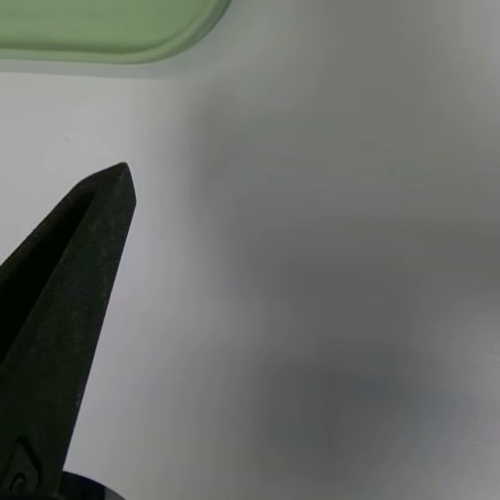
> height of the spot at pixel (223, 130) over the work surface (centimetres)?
around 0cm
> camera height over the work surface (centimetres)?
around 19cm
